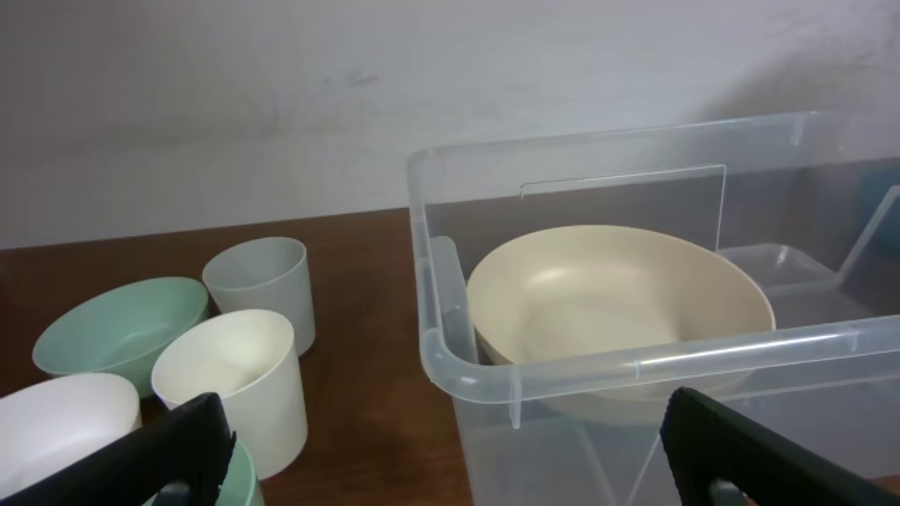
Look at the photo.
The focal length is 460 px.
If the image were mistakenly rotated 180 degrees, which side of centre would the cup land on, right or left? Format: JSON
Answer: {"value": "right"}
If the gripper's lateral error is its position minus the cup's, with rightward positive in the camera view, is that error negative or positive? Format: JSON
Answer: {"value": "positive"}
